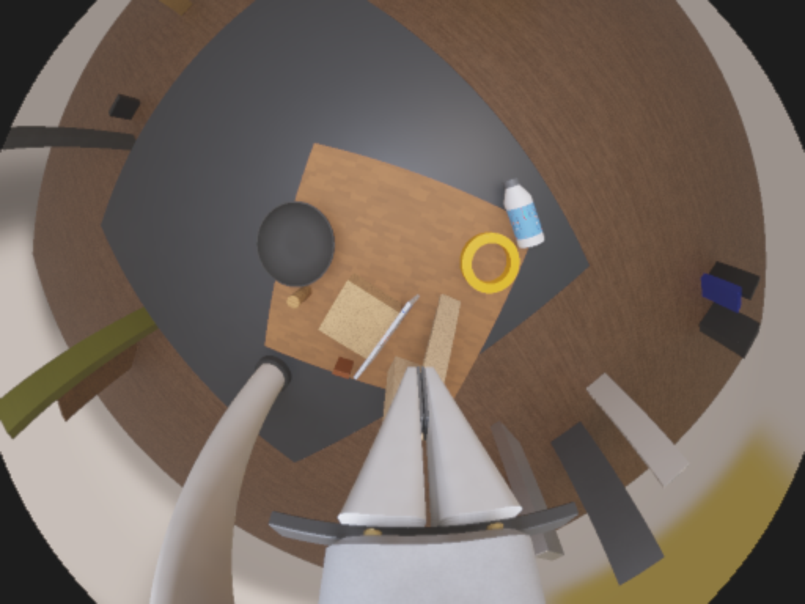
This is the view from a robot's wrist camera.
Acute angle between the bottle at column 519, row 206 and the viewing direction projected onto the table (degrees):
25
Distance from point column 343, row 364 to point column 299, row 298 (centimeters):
16.9
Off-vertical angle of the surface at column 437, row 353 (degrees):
42
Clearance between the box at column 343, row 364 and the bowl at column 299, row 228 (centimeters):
17.0
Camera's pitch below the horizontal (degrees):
72
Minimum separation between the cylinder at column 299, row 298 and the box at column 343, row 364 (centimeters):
14.2
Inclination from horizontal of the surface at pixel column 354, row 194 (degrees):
0
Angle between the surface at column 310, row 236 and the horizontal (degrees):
1
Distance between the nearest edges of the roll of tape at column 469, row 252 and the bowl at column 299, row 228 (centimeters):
22.1
